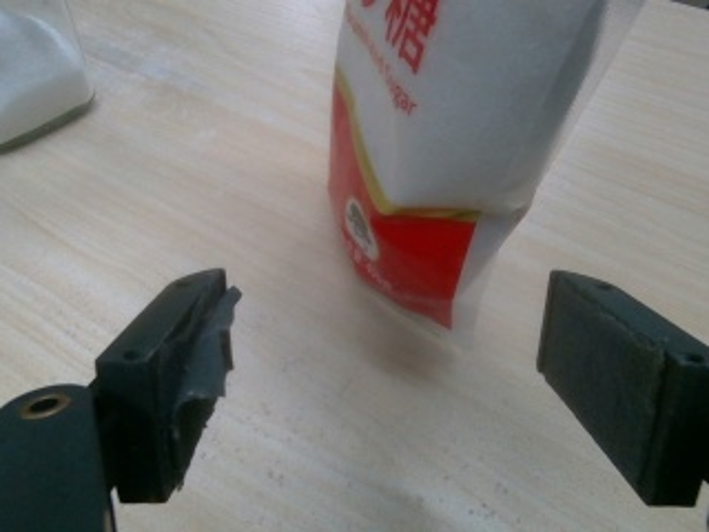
Operator: How much distance lies between the pouch near column 446, row 134 and point column 131, row 187, point to point?
Robot: Approx. 0.160 m
Operator: What's the spatial distance between point column 546, row 56 and point column 211, row 313?
Robot: Approx. 0.080 m
Operator: Has point column 247, row 267 got more than 0.39 m of space between it and the camera? True or false?
Robot: False
Operator: Compared with point column 131, row 187, is the pouch near column 446, row 134 closer to the camera? True or false?
Robot: True
Operator: How far back from the lens is point column 617, row 116?
Robot: Approx. 0.302 m
Operator: how far away is point column 612, row 98 from point column 617, row 116
Robot: Approx. 0.022 m
Operator: How far into the scene is point column 546, row 56, counting from the camera?
Robot: Approx. 0.092 m
